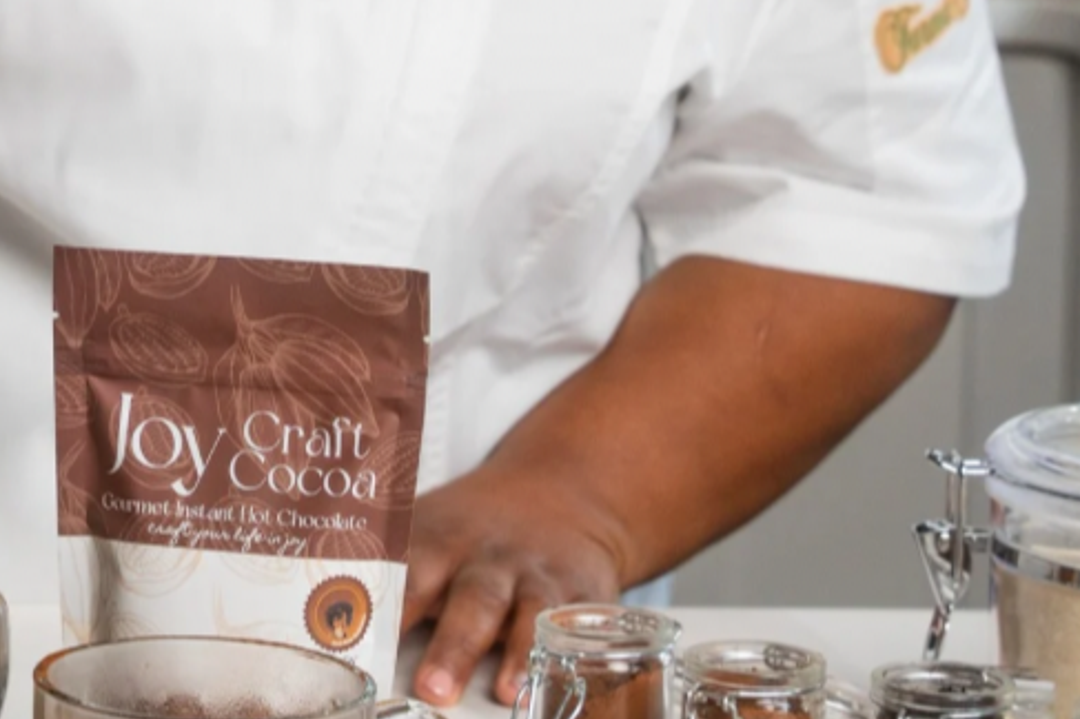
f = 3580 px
Question: In this picture, how far from the camera is the jar lid at x=956, y=691?
Answer: That's 1.07m.

Question: Checking: how far is the spot at pixel x=289, y=225 from the jar lid at x=956, y=691?
Answer: About 0.45m.

Question: Give the depth of the spot at pixel x=588, y=291 relative to the camera.
Answer: 1.59m or so.

Question: Judging from the image, how far is the spot at pixel x=832, y=136 from the spot at pixel x=588, y=291?
Answer: roughly 0.13m

Question: If I'm looking through this camera, how far away is the spot at pixel x=289, y=225?
Answer: Looks like 1.46m.

Question: Depth estimate for the spot at pixel x=832, y=136, please.
Answer: That's 1.56m.

